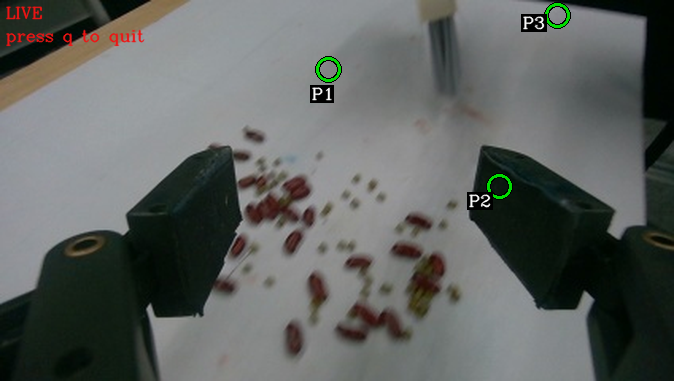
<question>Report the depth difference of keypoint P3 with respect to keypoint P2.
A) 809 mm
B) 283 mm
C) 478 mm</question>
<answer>B) 283 mm</answer>
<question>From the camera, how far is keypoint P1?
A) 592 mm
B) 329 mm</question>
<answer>B) 329 mm</answer>
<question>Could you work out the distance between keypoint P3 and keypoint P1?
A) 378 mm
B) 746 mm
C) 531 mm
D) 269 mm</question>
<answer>D) 269 mm</answer>
